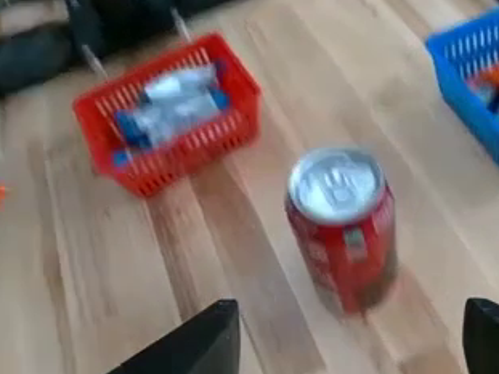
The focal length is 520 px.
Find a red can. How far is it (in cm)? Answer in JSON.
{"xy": [340, 212], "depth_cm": 28.8}
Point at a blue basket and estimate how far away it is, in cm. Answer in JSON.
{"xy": [469, 47], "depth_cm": 46.3}
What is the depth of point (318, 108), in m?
0.505
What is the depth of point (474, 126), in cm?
44.2
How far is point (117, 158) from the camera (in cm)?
47.7
